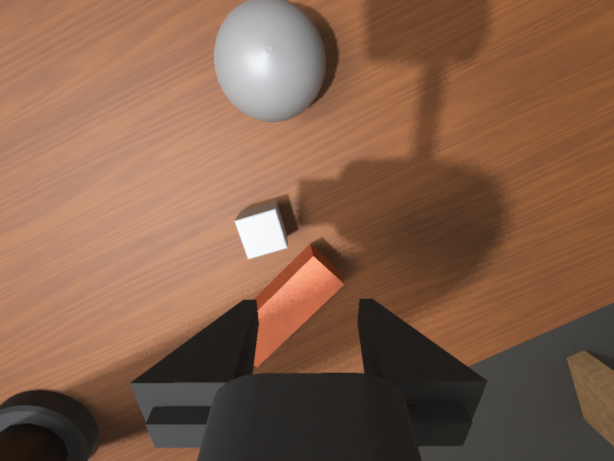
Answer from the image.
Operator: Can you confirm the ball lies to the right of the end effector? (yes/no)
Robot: no
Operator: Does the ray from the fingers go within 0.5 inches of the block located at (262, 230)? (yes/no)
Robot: no
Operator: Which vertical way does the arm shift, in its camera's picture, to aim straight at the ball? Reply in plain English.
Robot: As shown by the wrist cam, the gripper reaches the ball in aim by moving up.
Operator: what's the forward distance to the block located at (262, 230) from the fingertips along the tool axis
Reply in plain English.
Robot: For the fingertips to be even with the block located at (262, 230), the arm must advance 3.8 inches.
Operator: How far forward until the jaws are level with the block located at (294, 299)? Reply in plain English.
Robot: Looking down the gripper's axis, the fingertips are behind the block located at (294, 299) by 3.3 inches.
